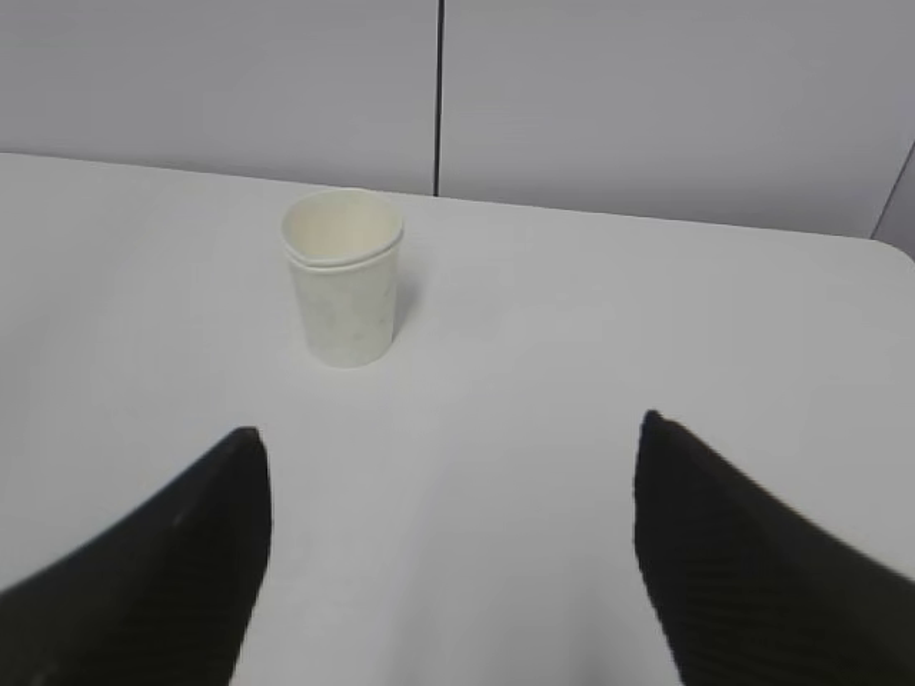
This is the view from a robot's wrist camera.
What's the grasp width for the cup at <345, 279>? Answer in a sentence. The physical width of the cup at <345, 279> comes out to 6.0 cm.
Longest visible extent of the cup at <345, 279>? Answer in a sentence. Tip to tip, the cup at <345, 279> measures about 10.6 cm.
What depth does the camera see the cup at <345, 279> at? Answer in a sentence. The depth of the cup at <345, 279> is 37.6 cm.
